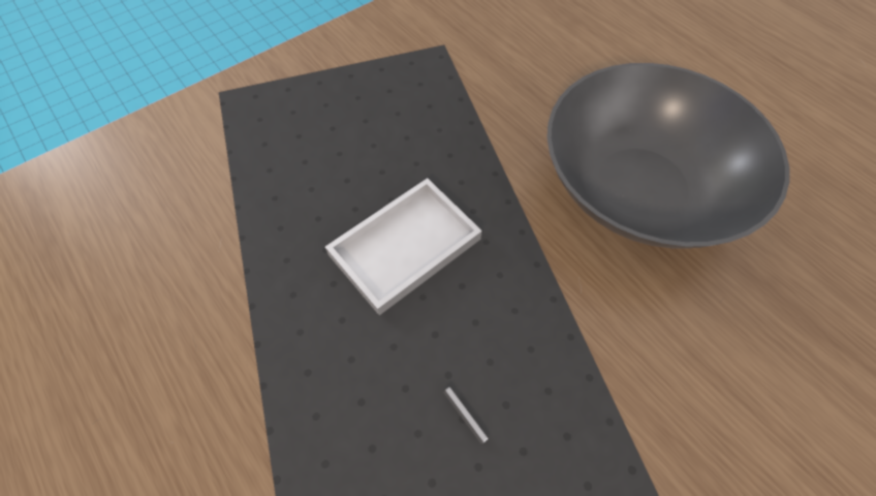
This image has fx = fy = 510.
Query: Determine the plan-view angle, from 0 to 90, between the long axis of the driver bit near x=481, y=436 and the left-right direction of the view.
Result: 54 deg.
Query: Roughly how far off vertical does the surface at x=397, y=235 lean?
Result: 90 deg.
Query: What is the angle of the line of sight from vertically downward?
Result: 30 deg.
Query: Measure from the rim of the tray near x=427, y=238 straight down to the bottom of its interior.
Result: 8 millimeters.
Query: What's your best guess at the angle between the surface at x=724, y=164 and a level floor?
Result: 44 deg.
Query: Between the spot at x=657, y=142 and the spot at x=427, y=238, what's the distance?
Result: 207 millimeters.
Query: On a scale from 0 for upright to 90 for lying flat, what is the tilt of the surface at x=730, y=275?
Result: 90 deg.
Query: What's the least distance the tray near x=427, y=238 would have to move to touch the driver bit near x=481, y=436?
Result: 68 millimeters.
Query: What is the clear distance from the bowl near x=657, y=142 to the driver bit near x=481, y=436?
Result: 143 millimeters.
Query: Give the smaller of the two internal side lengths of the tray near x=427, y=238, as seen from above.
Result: 54 millimeters.
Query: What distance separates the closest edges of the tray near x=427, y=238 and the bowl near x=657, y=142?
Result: 65 millimeters.
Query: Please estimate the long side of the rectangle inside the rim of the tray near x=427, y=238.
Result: 86 millimeters.
